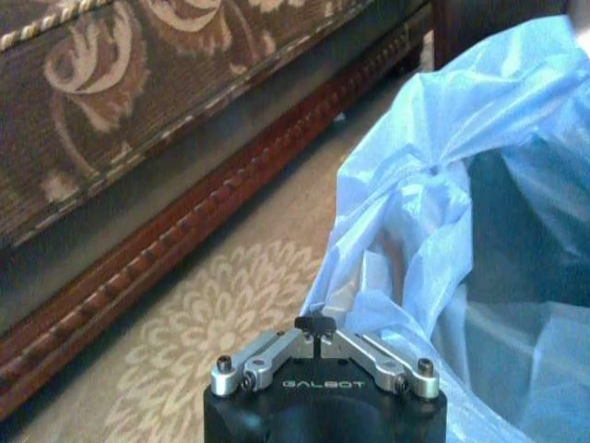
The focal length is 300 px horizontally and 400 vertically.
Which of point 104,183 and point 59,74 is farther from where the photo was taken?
point 104,183

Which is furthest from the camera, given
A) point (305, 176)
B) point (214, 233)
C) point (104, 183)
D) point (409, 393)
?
point (305, 176)

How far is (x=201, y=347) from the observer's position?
539 millimetres

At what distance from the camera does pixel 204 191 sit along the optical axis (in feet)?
2.05

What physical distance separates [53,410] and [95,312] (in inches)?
6.53

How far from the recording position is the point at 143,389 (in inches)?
20.27

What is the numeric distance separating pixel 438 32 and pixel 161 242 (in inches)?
23.05

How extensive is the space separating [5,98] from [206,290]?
383 millimetres

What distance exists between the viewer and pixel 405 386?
12.3 cm

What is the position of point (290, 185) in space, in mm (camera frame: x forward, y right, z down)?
(830, -24, -80)

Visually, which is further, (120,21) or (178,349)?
(178,349)

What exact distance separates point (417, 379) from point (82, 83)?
49.4cm

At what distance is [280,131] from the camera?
2.434 feet

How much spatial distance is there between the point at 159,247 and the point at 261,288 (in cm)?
20.5

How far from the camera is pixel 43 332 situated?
0.48m

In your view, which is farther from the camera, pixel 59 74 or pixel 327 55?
pixel 327 55

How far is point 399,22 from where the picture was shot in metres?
1.04

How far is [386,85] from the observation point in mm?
1125

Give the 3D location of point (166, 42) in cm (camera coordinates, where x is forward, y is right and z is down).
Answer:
(47.3, -21.1, -21.6)

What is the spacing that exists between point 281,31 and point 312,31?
0.09 meters

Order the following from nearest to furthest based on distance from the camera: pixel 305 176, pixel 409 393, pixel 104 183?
pixel 409 393
pixel 104 183
pixel 305 176

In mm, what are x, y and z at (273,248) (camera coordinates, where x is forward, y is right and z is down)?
(671, -59, 40)

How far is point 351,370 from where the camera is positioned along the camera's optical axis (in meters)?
0.14
